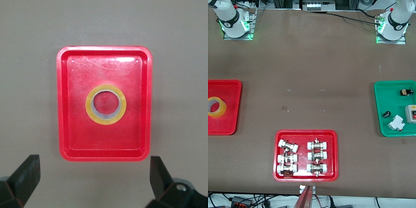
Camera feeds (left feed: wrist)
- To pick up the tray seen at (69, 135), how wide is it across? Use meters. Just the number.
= 0.265
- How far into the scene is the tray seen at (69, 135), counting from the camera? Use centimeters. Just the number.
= 57.1
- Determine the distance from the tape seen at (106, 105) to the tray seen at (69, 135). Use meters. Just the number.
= 0.146
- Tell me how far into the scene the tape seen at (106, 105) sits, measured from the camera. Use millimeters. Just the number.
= 563
